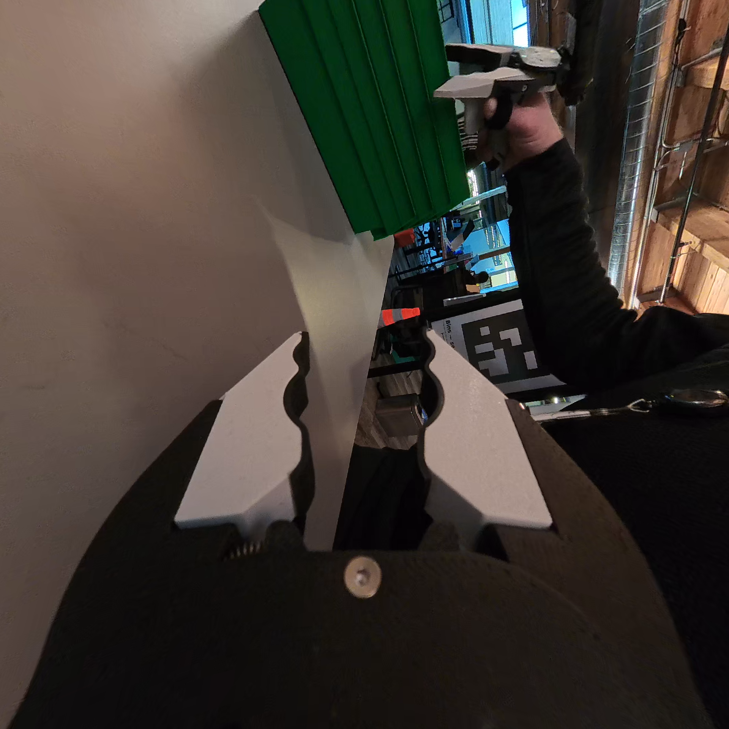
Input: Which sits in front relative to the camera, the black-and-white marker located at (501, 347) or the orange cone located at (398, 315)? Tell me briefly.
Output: The black-and-white marker is nearer.
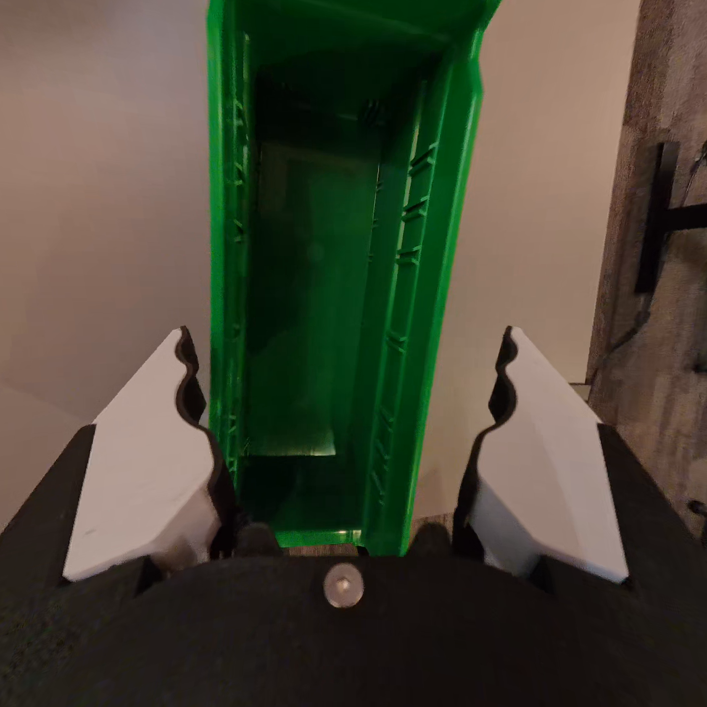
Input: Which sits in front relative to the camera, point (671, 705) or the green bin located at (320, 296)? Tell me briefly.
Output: Point (671, 705) is nearer.
